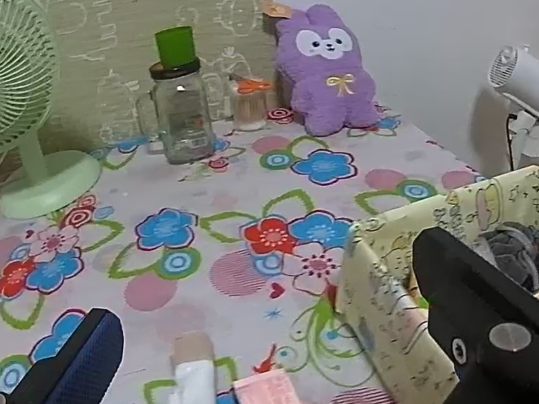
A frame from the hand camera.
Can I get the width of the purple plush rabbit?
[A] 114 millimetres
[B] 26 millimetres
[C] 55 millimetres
A
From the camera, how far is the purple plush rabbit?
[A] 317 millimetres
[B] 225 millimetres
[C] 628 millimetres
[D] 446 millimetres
C
